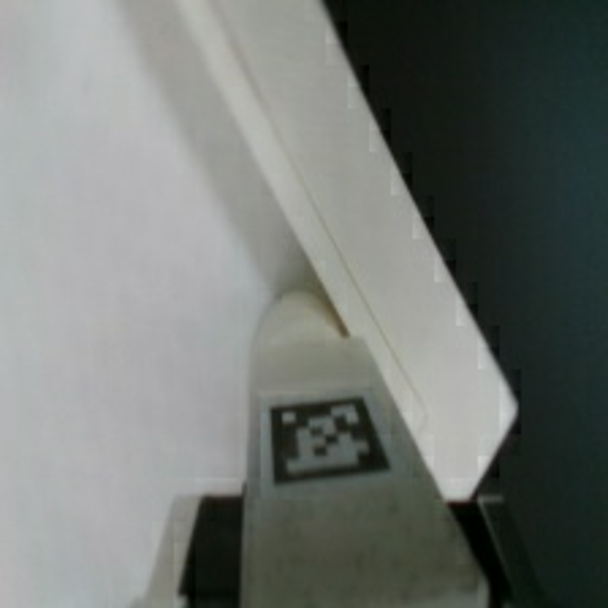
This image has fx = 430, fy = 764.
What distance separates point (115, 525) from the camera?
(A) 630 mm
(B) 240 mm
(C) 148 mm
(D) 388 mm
(C)
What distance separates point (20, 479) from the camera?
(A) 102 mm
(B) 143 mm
(B)
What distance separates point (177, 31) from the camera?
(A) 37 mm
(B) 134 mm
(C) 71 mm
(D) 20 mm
(B)
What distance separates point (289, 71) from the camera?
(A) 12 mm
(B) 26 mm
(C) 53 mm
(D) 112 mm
(D)
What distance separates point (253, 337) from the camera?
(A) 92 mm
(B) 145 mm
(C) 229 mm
(B)
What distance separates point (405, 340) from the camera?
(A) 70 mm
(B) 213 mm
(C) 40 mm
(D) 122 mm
(D)
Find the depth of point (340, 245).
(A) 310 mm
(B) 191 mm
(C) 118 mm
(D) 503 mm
(C)
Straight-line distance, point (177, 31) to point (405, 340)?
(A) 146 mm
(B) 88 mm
(B)
